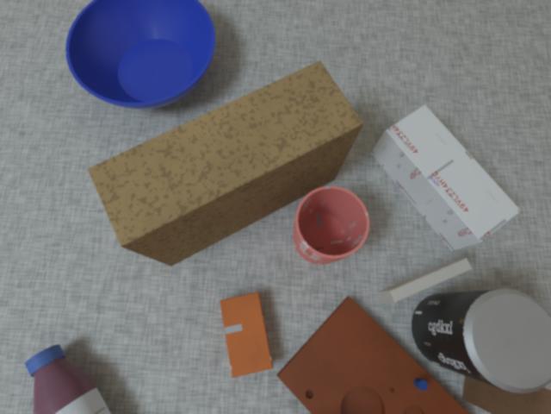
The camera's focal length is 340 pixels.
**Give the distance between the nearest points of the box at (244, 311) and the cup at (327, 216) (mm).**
59 millimeters

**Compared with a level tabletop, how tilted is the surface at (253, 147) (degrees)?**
0°

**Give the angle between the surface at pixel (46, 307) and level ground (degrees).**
0°

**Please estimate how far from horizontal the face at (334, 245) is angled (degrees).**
0°

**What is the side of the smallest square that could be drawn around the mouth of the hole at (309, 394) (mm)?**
8 millimeters

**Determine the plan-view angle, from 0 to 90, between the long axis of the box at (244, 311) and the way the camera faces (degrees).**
15°

